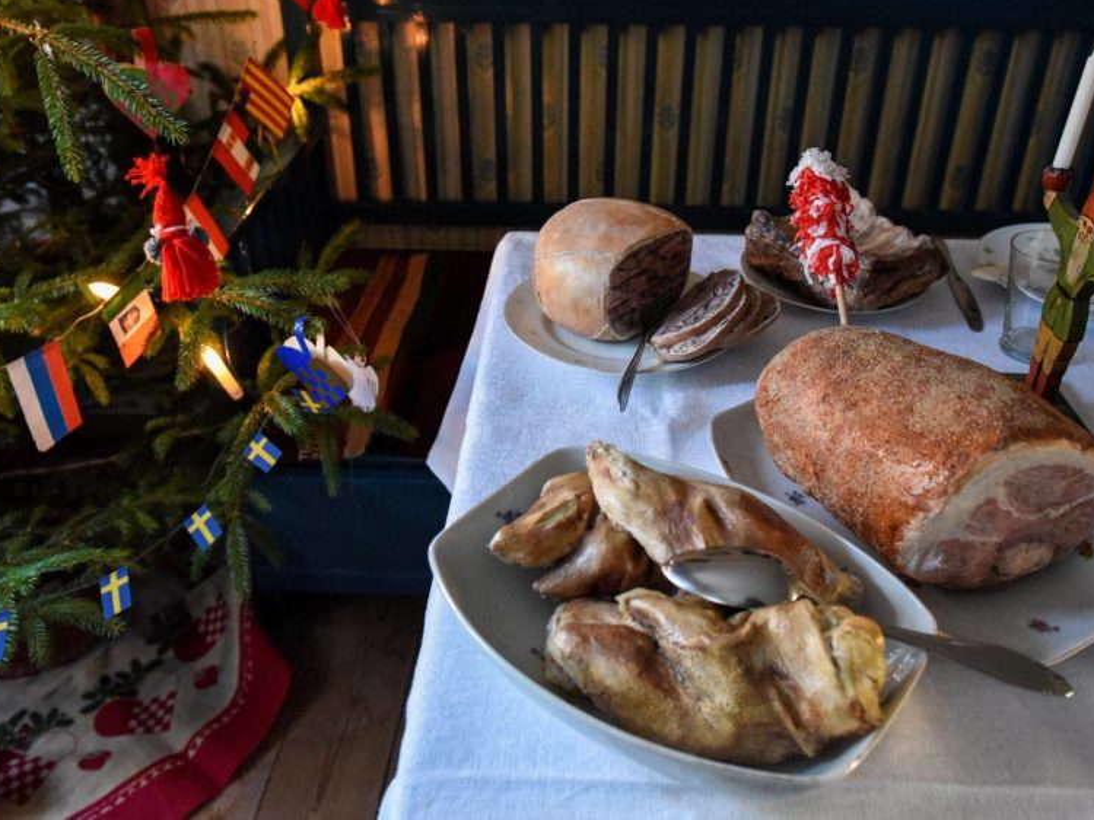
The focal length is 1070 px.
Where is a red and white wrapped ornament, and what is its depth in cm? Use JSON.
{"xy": [824, 222], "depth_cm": 80.4}
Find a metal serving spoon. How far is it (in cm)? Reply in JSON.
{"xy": [784, 585], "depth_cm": 55.6}
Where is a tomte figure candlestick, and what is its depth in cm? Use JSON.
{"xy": [1081, 269], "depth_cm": 72.4}
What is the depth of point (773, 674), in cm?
50.7
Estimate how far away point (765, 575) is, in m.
0.557
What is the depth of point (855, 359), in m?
0.697
